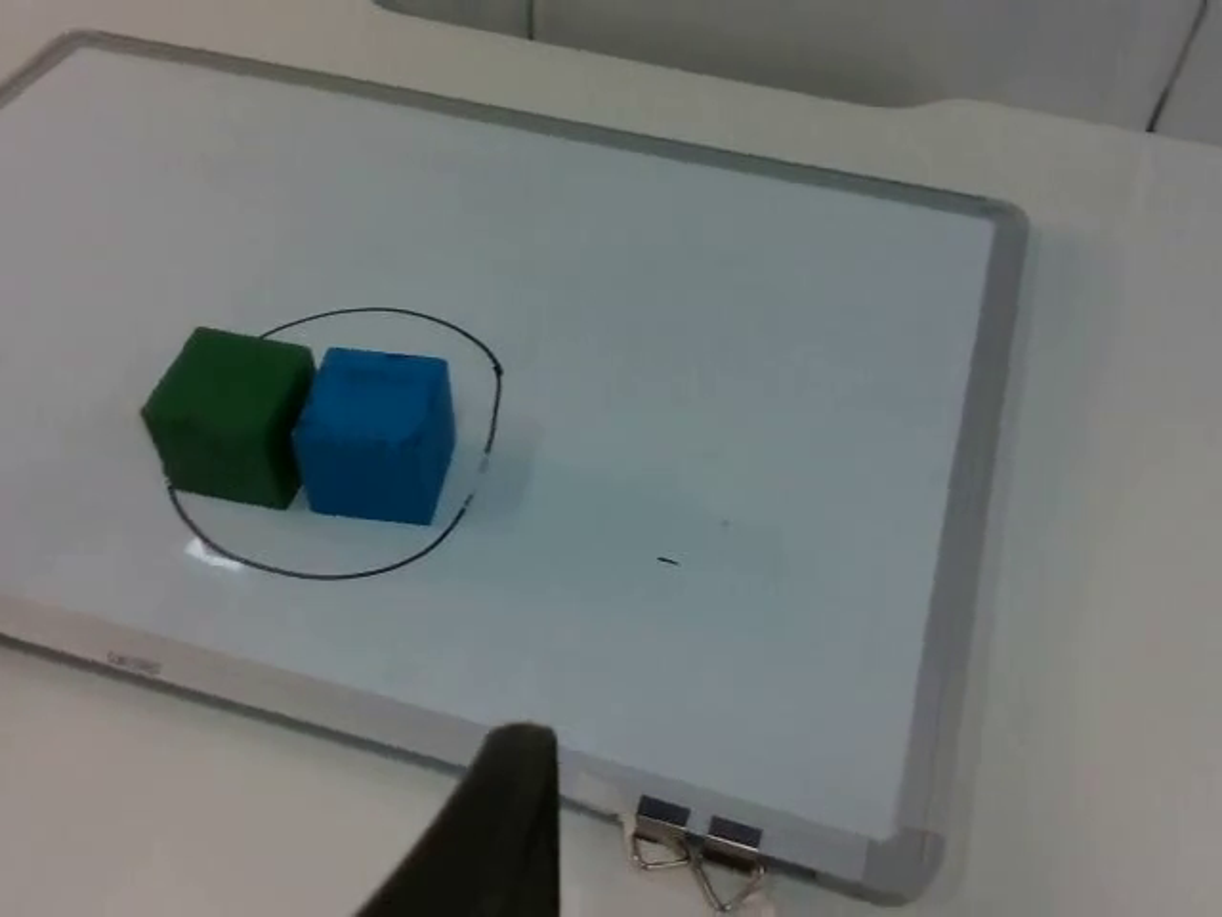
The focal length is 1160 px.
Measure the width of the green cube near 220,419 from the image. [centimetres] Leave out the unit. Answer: 5.6
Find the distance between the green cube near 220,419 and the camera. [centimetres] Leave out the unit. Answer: 45.2
